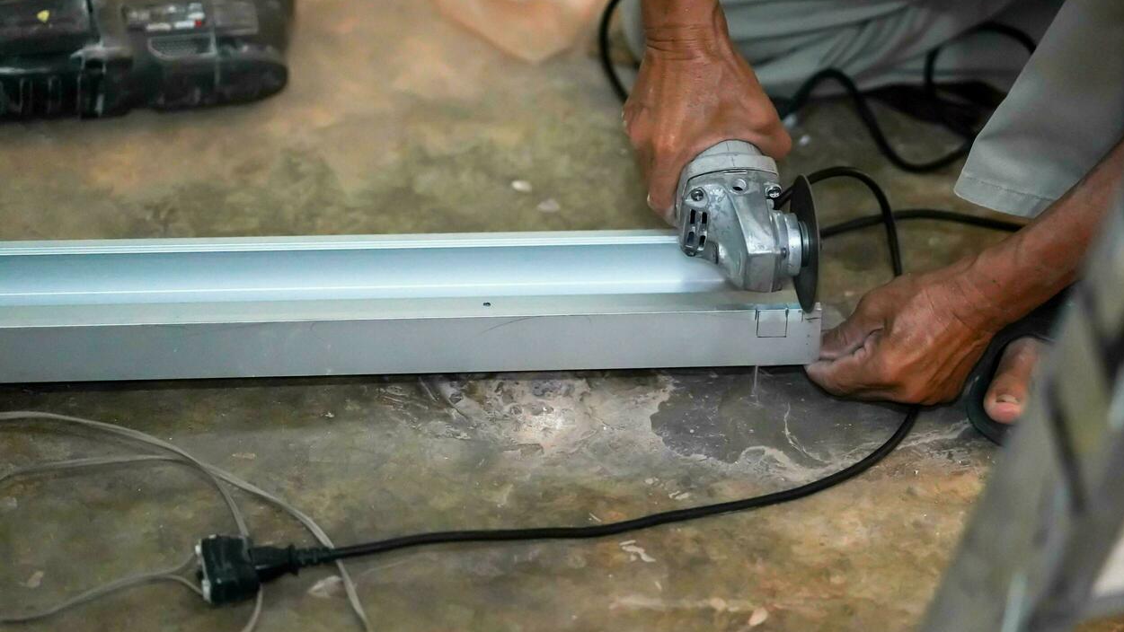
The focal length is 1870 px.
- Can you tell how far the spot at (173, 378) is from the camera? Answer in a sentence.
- From the lens, the spot at (173, 378) is about 4.8 ft away.
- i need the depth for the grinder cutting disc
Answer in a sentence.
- The distance from the camera to the grinder cutting disc is 4.6 ft.
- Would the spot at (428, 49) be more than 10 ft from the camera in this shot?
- no
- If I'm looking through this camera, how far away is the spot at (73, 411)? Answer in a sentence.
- Along the camera's viewing axis, the spot at (73, 411) is 4.8 ft out.
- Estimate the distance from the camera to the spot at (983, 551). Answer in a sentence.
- The spot at (983, 551) has a depth from the camera of 3.2 ft.
